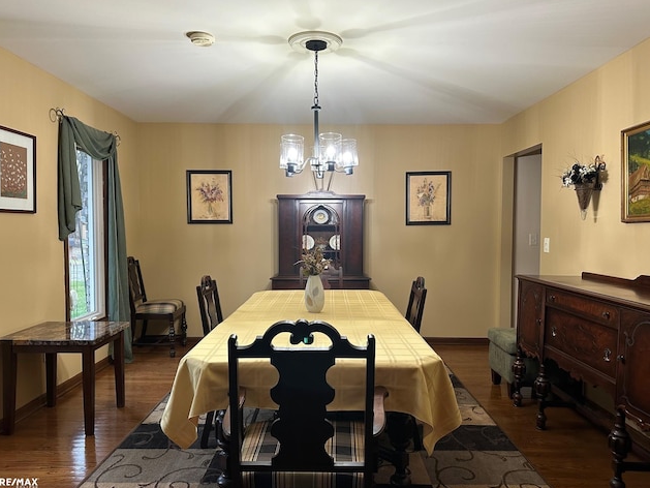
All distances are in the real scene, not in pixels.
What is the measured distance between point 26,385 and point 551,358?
3429mm

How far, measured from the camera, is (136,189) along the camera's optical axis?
5.08 meters

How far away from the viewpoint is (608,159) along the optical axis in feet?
10.2

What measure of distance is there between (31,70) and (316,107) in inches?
77.7

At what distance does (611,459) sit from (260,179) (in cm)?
388

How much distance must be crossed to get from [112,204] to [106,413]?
188 cm

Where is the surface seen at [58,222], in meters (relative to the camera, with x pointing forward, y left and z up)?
(3.57, 2.01, 0.16)

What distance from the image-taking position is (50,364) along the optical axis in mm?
3329

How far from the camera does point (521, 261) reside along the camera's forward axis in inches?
197

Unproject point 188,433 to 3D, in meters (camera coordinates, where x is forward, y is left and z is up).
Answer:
(1.91, 0.55, -0.76)

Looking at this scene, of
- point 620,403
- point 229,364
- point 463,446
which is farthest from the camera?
point 463,446

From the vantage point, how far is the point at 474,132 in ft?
16.7

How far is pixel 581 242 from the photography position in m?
3.44

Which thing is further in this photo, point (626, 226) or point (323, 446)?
point (626, 226)

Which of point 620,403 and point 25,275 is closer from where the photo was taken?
point 620,403

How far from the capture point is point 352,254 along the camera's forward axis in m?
4.90

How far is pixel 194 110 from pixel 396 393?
3.57 metres

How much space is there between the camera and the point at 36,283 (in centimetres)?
331

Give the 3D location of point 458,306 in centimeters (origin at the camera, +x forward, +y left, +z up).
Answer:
(519, -147, -69)

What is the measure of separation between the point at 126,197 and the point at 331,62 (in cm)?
273

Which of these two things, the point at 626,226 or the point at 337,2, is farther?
the point at 626,226

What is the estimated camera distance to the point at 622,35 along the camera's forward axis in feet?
8.87

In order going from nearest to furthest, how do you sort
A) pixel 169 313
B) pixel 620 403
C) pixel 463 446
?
1. pixel 620 403
2. pixel 463 446
3. pixel 169 313
